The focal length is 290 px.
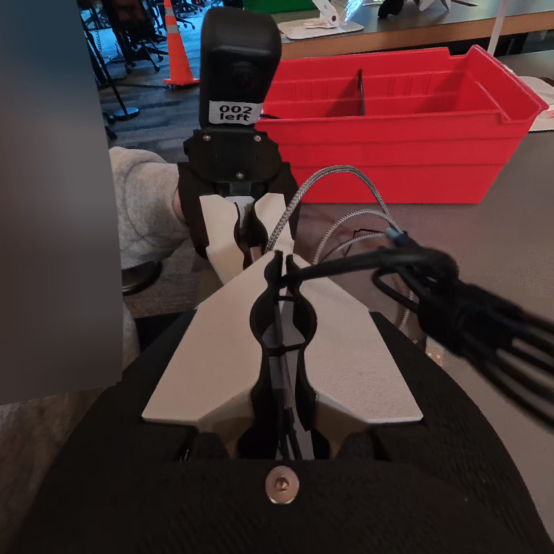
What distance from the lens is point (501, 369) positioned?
0.099m

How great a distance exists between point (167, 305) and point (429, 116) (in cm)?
108.4

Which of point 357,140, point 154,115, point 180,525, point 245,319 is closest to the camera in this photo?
point 180,525

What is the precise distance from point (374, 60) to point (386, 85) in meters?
0.035

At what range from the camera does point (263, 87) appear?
0.195m

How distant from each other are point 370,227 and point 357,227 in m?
0.014

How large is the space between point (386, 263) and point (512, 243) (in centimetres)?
27.7

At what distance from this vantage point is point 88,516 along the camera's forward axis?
4.7 cm

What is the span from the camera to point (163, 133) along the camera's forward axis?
2456 mm

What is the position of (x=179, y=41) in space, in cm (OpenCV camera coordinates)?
(-94.4, -230.7, 293.4)

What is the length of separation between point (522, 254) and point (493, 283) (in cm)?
5.3

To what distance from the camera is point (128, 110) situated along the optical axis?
9.213ft

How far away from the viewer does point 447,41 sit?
62.5cm

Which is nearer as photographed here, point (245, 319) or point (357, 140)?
point (245, 319)

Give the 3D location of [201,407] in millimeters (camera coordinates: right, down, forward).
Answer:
(-17, 30, 67)

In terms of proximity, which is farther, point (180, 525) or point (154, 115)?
point (154, 115)

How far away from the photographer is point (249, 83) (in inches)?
7.42

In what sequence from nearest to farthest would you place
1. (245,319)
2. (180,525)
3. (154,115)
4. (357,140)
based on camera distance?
(180,525), (245,319), (357,140), (154,115)

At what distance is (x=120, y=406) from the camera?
2.67 inches

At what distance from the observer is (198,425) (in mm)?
64

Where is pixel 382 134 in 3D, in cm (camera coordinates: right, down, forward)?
(9.9, -13.3, 27.2)

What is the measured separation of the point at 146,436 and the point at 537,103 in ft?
1.185

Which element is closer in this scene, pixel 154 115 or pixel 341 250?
pixel 341 250
